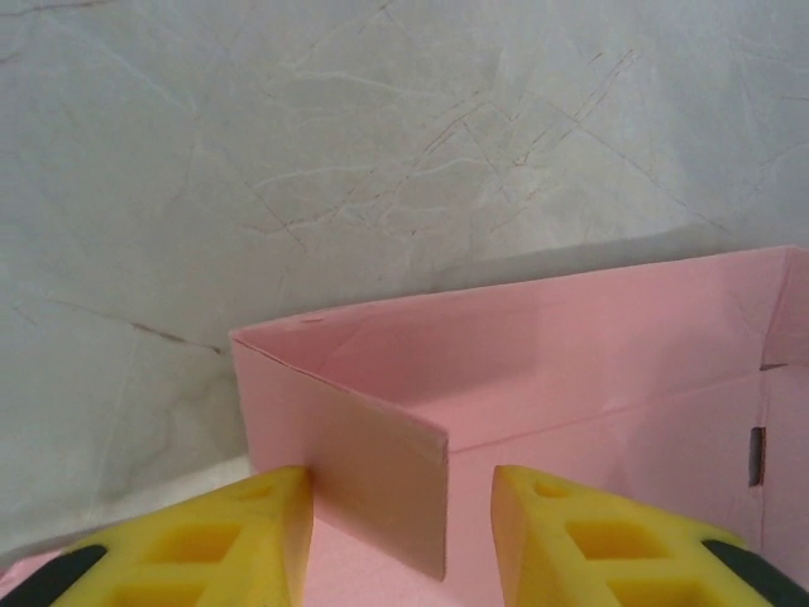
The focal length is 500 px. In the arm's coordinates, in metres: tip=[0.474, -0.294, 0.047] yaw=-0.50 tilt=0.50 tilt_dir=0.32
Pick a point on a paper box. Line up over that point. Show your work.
Paper box: at (650, 385)
Spot straight below the gripper: (401, 493)
Error right in the image ≈ 0.078 m
Error up in the image ≈ 0.009 m
Image right, in the arm's axes = (cos(yaw), sin(yaw)) = (cos(-0.50), sin(-0.50)) = (0.878, -0.479)
Image up, in the arm's axes = (-sin(yaw), cos(yaw)) = (0.479, 0.878)
Move = error right × image right + error up × image up = 0.078 × (0.878, -0.479) + 0.009 × (0.479, 0.878) = (0.073, -0.029) m
New position = tip + move = (0.474, -0.294) + (0.073, -0.029) = (0.547, -0.323) m
Length of the move = √(0.073² + (-0.029)²) = 0.079 m
Lined up already (within 0.02 m)? 0.079 ≥ 0.02, so no
